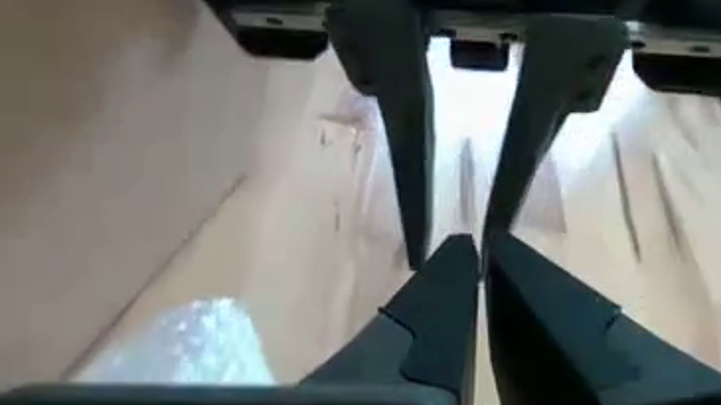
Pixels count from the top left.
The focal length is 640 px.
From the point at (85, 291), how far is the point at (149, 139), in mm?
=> It comes to 58 millimetres.
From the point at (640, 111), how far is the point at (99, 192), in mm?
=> It comes to 434 millimetres.
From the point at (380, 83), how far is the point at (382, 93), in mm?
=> It comes to 3 millimetres.
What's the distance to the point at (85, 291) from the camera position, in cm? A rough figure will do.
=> About 24 centimetres.
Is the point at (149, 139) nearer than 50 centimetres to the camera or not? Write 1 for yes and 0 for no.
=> 1
